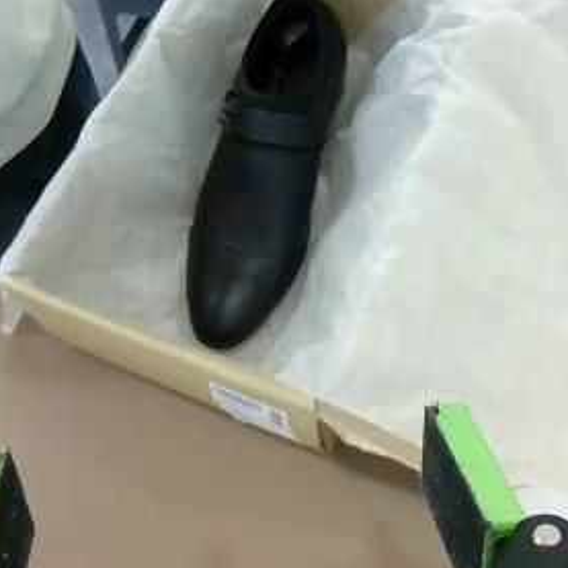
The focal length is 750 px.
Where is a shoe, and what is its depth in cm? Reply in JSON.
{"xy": [247, 245], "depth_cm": 50.3}
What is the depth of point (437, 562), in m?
0.422
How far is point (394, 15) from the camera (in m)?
0.542
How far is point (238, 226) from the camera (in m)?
0.506
